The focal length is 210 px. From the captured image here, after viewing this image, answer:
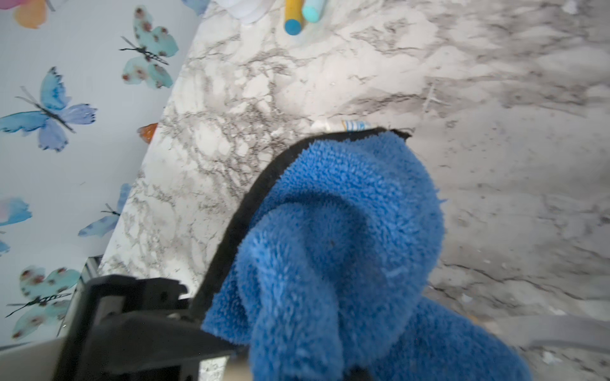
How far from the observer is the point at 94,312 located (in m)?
0.113

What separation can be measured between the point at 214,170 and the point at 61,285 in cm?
48.5

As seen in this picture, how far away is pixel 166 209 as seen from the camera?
0.393 meters

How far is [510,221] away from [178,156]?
477 millimetres

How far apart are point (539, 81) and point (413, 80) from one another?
95mm

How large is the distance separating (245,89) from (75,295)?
1.956 ft

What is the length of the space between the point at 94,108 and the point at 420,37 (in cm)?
59.4

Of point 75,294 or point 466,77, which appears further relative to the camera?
point 75,294

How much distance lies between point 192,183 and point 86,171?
28.7cm

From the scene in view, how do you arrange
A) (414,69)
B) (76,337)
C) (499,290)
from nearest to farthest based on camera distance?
(76,337)
(499,290)
(414,69)

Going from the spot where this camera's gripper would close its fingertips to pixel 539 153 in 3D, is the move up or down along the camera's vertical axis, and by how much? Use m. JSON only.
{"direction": "up", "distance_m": 0.076}

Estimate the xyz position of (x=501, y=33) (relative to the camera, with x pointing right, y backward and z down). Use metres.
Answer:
(0.176, -0.192, -0.131)

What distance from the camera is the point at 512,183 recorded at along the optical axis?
0.167m

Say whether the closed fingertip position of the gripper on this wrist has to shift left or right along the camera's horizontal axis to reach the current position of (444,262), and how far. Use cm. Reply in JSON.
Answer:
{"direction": "right", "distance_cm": 11.4}

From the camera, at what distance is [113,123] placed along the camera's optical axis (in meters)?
0.466

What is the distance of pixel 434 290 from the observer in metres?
0.177

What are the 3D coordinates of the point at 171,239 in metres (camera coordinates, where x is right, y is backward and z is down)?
(-0.233, -0.367, 0.080)

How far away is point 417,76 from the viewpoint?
220 mm

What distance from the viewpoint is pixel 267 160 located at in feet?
0.970

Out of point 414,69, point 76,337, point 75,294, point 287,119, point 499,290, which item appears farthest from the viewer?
point 75,294

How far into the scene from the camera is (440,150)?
19.6cm

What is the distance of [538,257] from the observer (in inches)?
6.00

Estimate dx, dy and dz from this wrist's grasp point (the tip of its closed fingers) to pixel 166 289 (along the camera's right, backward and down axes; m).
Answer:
(-0.095, -0.047, 0.012)

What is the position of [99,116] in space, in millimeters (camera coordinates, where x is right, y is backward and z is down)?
(-434, -446, -141)

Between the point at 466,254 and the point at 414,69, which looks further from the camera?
the point at 414,69

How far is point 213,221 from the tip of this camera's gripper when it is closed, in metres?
0.270

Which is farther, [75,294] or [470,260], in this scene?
[75,294]
